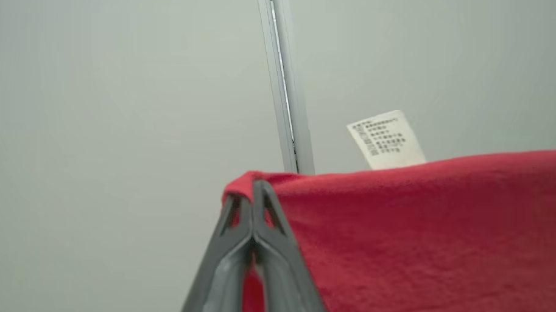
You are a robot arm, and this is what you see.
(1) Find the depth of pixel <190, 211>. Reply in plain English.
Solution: Along the camera's viewing axis, pixel <190, 211> is 649 mm out.
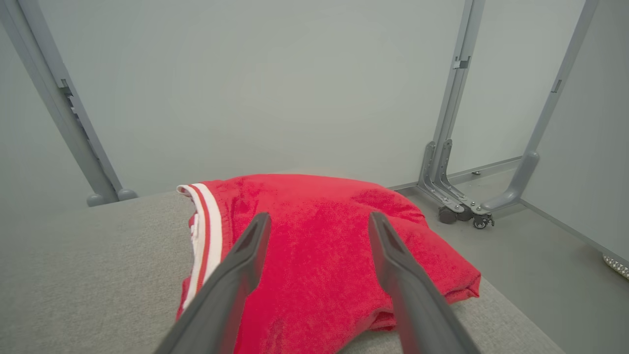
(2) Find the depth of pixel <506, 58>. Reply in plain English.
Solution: Along the camera's viewing axis, pixel <506, 58> is 770 mm out.
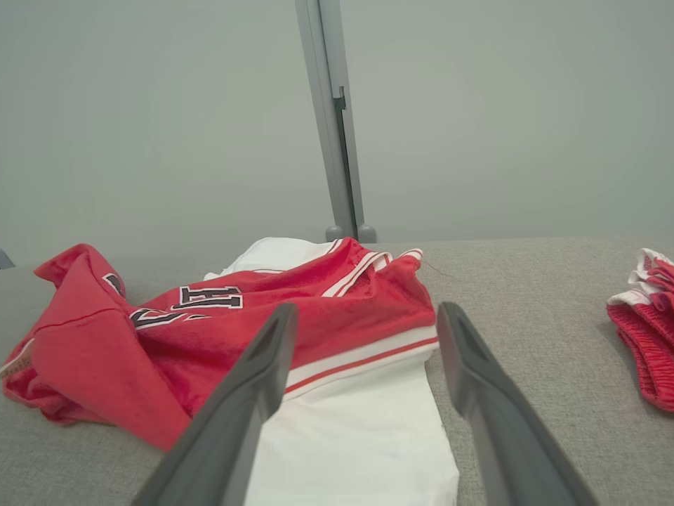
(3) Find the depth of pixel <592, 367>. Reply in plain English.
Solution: Along the camera's viewing axis, pixel <592, 367> is 221 mm out.
